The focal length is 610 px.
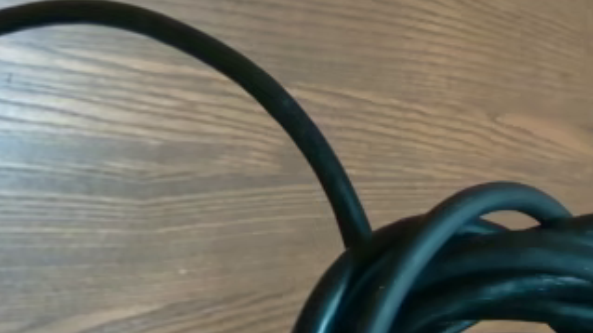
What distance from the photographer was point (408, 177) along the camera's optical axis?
55.8cm

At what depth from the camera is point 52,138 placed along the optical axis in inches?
14.86

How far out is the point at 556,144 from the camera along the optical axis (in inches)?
28.09

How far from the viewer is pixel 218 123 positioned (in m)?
0.44

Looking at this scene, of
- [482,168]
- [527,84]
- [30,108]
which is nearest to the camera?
[30,108]

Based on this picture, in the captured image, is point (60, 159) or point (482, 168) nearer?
point (60, 159)

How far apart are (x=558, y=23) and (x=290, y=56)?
409mm

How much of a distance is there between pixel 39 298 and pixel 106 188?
0.08 metres

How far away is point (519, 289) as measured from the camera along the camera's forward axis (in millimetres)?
81

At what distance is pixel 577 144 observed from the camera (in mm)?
744

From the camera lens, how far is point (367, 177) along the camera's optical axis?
52.8cm

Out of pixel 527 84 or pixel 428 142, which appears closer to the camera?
pixel 428 142

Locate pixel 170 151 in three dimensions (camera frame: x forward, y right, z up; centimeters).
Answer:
(42.2, -8.5, 1.0)

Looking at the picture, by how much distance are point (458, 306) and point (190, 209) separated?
0.36 meters

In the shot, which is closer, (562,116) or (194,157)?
(194,157)

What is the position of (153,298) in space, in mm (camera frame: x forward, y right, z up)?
(412, -95, -89)

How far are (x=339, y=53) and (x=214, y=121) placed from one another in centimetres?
13.3

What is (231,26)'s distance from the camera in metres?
0.45

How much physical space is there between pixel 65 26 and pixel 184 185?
124mm

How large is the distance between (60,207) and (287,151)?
173mm

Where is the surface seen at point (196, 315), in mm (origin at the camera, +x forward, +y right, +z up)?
(430, -70, -105)

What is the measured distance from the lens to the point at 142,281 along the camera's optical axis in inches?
16.04

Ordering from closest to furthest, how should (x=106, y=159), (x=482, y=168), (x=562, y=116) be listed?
(x=106, y=159)
(x=482, y=168)
(x=562, y=116)
